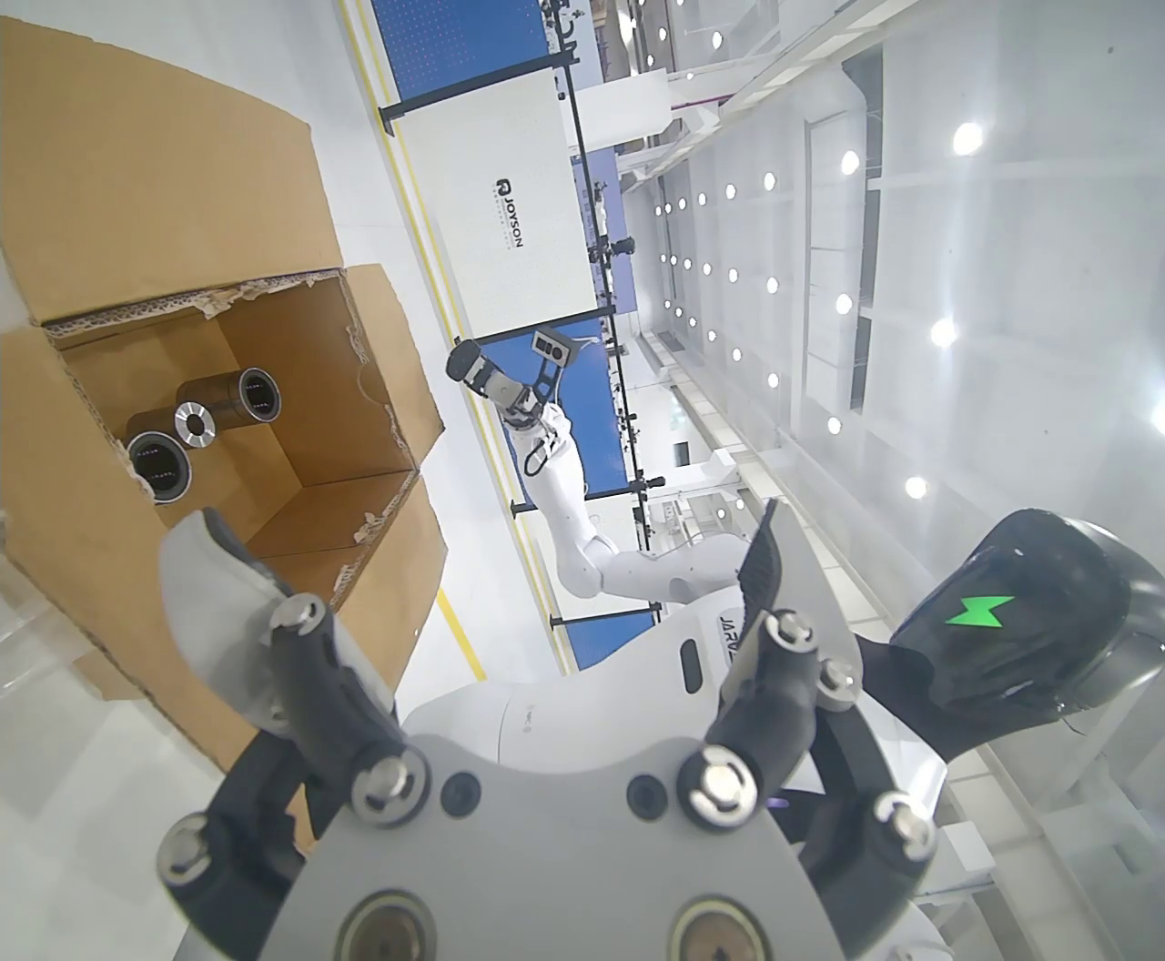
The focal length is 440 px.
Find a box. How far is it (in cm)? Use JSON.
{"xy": [167, 235], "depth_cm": 21.9}
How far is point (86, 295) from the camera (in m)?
0.176
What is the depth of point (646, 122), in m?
5.366
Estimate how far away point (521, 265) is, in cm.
283.3
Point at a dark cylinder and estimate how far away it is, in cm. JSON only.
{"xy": [240, 399], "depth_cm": 36.6}
